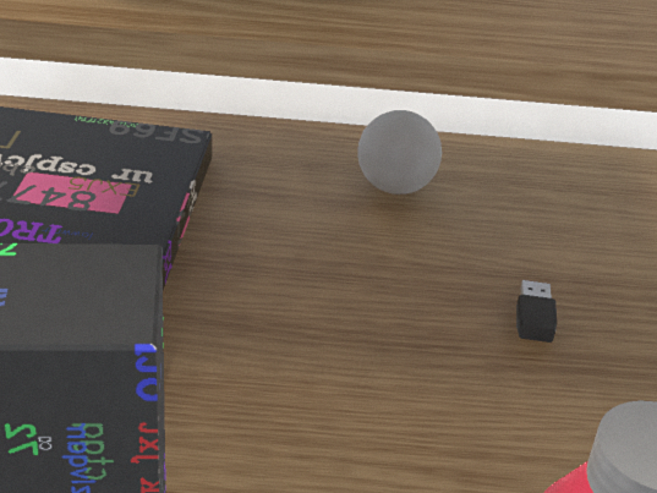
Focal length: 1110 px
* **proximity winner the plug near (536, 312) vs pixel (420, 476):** Pixel (420, 476).
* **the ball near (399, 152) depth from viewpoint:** 50.8 cm.
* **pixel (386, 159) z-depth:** 51.0 cm.
